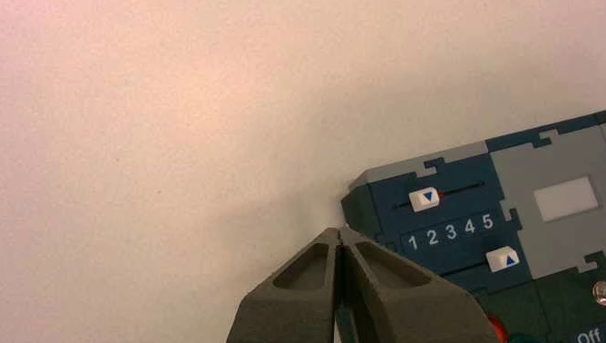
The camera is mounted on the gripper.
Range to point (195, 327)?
In camera coordinates, point (195, 327) has a depth of 34.2 centimetres.
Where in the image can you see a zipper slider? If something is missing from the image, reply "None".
None
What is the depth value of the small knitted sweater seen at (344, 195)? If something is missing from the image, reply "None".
None
